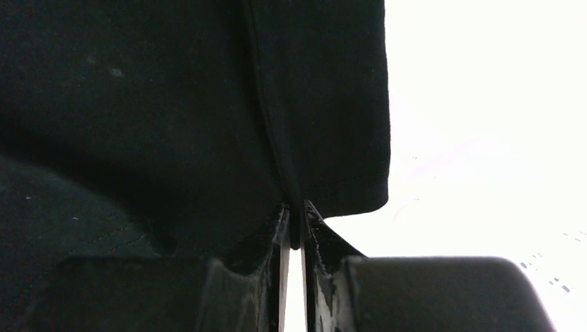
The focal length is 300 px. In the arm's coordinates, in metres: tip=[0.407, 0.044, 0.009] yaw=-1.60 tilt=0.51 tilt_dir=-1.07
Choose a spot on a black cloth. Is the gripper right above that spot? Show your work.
Black cloth: at (194, 113)
Where the gripper would land: (282, 188)
Gap right in the picture ≈ -0.034 m
Gap up in the picture ≈ 0.046 m
Picture right, in the arm's axes = (cos(yaw), sin(yaw)) = (cos(-1.60), sin(-1.60)) = (-0.029, -1.000)
Picture up, in the arm's axes = (-sin(yaw), cos(yaw)) = (1.000, -0.029)
Move = gap right × picture right + gap up × picture up = -0.034 × (-0.029, -1.000) + 0.046 × (1.000, -0.029) = (0.047, 0.033) m
Target = tip + move = (0.407, 0.044) + (0.047, 0.033) = (0.454, 0.077) m
Length of the move = √(0.047² + 0.033²) = 0.057 m
Lined up (within 0.02 m)? 0.057 ≥ 0.02, so no
